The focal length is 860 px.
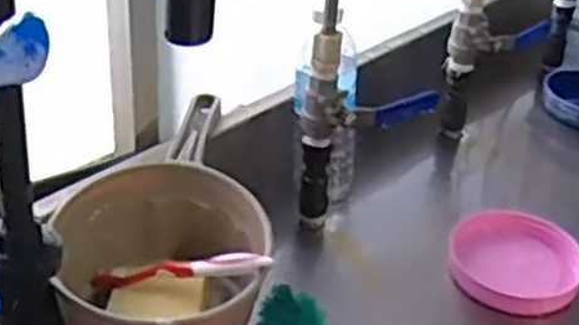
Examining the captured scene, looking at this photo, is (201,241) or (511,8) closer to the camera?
(201,241)

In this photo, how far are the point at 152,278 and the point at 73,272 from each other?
75 mm

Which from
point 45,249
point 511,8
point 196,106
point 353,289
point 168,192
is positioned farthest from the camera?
point 511,8

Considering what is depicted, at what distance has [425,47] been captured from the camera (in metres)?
1.030

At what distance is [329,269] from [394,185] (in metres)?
0.123

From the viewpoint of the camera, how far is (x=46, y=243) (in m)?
0.590

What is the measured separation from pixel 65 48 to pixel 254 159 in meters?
0.238

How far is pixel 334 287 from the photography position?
1.004m

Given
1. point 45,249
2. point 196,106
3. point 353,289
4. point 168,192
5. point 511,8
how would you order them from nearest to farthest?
point 45,249
point 168,192
point 196,106
point 353,289
point 511,8

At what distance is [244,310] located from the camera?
25.10 inches

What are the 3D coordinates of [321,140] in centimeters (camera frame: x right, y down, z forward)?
(2.9, -2.0, 79.7)

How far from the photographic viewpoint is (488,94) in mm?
1200

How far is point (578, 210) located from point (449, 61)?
0.250 meters

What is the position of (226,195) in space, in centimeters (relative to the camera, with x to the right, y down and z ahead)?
(-5.3, 2.7, 73.0)

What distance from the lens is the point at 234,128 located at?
0.843 meters

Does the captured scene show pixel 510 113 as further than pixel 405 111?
Yes

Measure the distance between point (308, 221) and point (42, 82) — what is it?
31.7 cm

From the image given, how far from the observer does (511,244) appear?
0.819 metres

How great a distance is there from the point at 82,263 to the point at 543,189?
22.44 inches

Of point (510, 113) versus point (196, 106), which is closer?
point (196, 106)

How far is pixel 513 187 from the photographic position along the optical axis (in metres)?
1.044

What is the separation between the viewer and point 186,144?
2.500 feet

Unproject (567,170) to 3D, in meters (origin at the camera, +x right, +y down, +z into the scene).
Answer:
(0.333, 0.010, 1.034)
